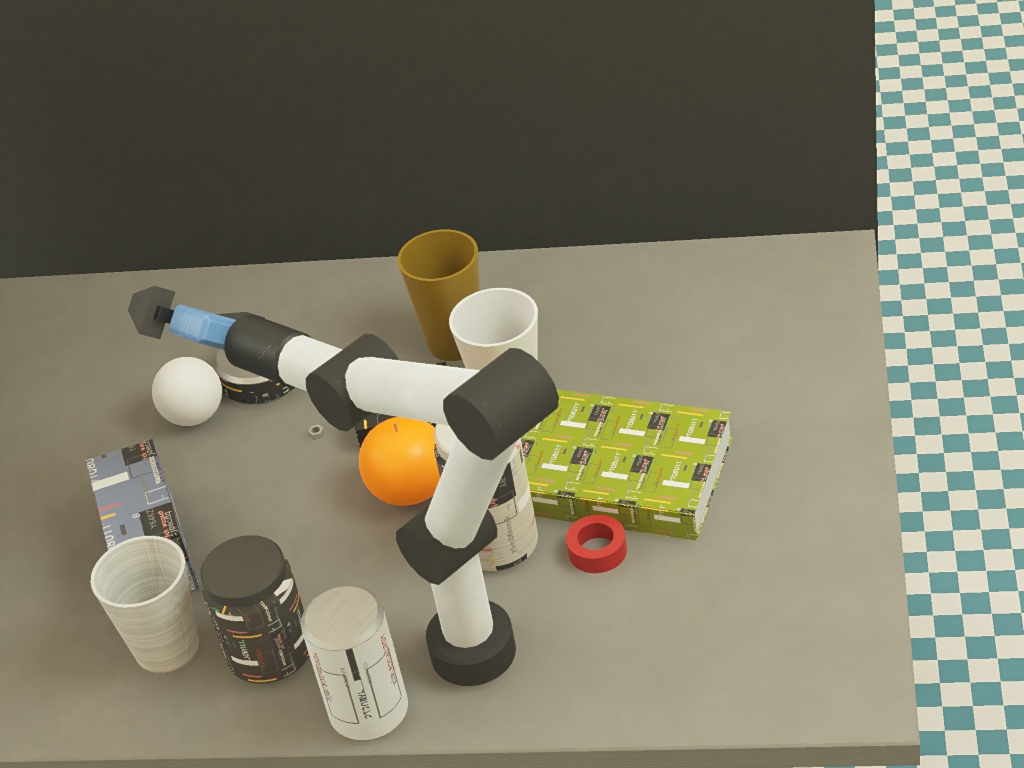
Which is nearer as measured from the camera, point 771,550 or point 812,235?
point 771,550

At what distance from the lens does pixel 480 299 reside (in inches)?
73.87

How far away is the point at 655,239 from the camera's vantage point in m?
2.23

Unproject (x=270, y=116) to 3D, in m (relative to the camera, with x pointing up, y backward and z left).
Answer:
(0.289, -2.152, 0.261)

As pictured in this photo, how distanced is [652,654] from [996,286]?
4.927ft

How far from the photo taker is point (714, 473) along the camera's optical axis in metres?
1.78

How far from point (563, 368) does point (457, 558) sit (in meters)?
0.41

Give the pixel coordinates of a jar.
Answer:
[255, 608]

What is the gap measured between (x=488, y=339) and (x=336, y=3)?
41.0 cm

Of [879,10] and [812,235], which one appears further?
[879,10]

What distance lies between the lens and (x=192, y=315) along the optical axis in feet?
5.41

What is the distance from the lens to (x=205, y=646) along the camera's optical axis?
1720 millimetres

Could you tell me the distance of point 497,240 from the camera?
7.361 feet

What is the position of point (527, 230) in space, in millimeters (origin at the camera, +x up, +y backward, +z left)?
(172, -2230, -17)

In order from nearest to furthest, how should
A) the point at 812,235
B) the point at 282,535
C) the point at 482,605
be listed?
the point at 482,605, the point at 282,535, the point at 812,235

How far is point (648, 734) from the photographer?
1587 mm

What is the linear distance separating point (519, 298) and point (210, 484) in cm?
33.8

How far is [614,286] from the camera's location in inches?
78.90
